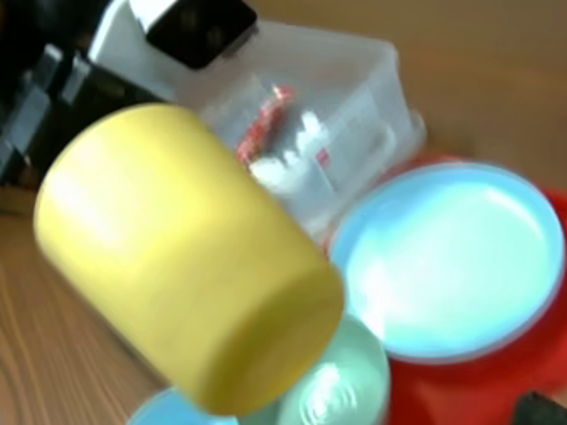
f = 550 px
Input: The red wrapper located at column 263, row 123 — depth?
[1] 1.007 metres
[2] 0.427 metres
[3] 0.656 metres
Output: [3]
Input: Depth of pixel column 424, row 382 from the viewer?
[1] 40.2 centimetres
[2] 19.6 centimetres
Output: [1]
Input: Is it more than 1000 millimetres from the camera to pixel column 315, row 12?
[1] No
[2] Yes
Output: [1]
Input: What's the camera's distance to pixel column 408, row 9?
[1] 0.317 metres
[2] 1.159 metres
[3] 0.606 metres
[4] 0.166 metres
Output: [3]
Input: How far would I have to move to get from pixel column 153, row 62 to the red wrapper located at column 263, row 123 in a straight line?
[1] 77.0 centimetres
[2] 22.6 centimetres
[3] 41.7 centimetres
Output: [3]
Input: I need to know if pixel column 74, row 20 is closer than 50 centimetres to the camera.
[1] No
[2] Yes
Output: [2]
